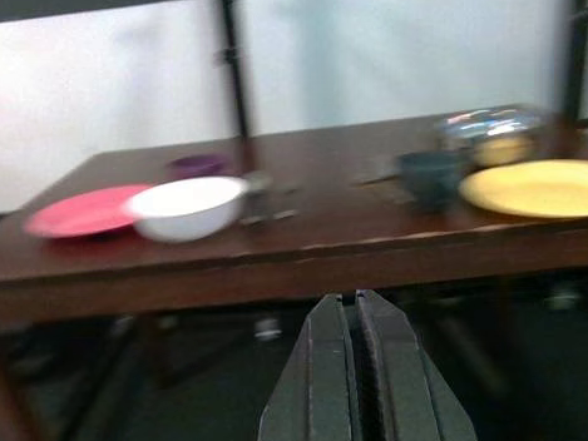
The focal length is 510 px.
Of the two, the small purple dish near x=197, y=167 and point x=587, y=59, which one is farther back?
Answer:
That's point x=587, y=59.
